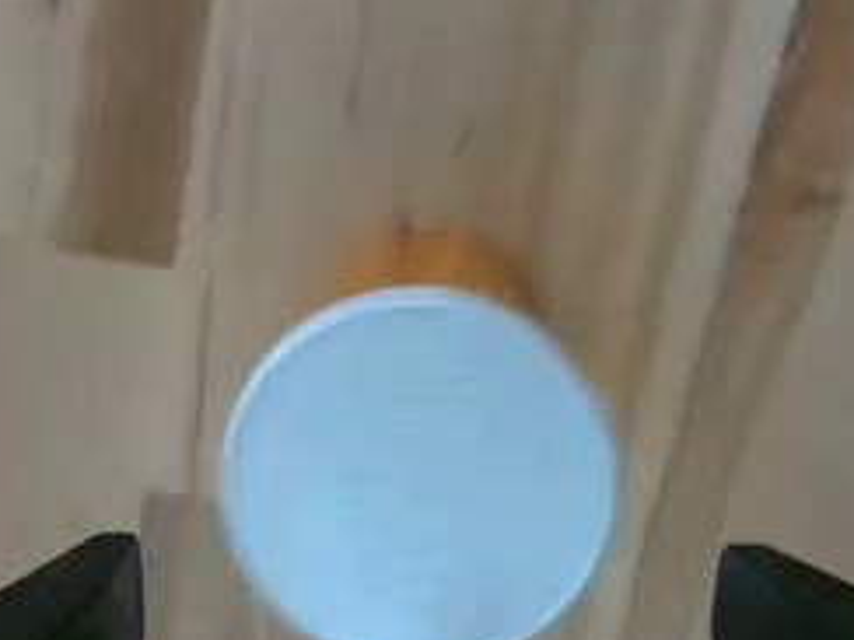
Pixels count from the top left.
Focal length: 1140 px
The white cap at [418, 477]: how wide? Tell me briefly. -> I'd put it at 45 mm.
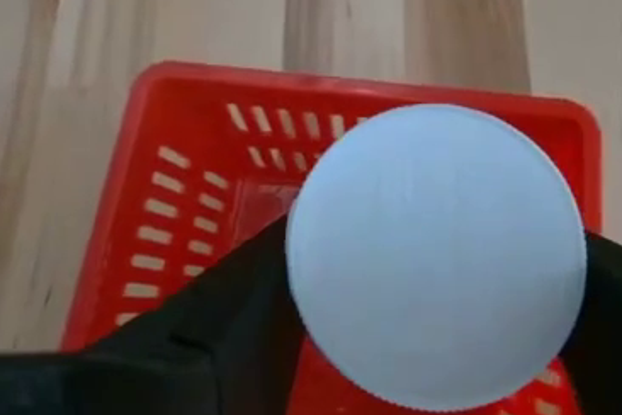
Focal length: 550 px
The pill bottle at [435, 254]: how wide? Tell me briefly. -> I'd put it at 45 mm.
